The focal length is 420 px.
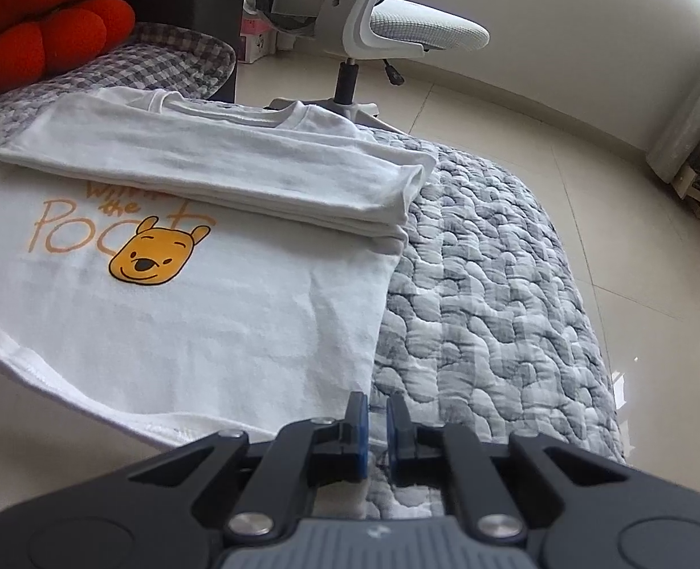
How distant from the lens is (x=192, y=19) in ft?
2.033

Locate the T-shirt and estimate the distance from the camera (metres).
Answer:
(202,310), 0.199 metres

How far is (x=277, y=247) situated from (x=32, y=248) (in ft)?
0.533

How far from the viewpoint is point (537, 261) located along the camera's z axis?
292mm

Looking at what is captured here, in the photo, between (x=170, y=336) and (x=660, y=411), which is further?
(x=660, y=411)

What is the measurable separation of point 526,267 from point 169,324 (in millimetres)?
231

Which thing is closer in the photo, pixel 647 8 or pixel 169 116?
pixel 169 116

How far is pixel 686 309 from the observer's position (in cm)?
100.4

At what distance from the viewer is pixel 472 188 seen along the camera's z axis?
1.133ft

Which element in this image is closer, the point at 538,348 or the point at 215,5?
the point at 538,348

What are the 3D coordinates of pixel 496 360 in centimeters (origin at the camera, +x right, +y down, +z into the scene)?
(7.7, 4.0, 21.2)

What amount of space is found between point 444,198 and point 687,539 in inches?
12.04

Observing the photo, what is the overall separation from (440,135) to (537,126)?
738 millimetres

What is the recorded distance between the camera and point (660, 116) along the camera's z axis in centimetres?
166.1

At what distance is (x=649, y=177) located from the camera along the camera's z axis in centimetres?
176.8

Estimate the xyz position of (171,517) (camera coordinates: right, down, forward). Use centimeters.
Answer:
(-2.8, 3.6, 5.4)

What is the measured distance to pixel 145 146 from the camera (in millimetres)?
296

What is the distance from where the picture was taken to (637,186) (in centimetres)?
161.9
